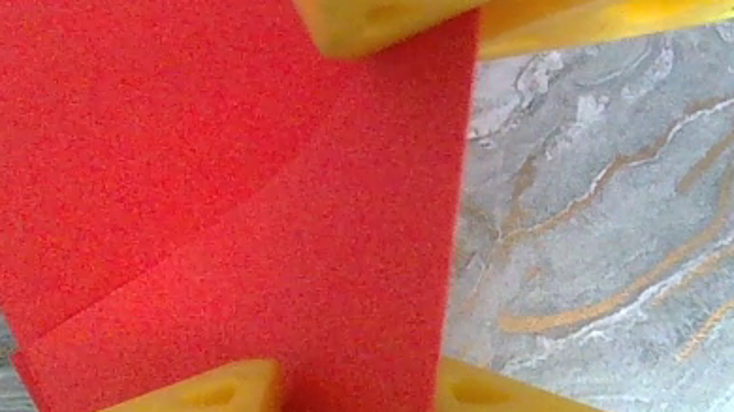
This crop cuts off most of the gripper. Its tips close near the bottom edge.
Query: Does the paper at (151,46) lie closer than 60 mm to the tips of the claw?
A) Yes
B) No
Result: B)
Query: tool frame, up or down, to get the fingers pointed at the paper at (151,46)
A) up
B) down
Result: A)
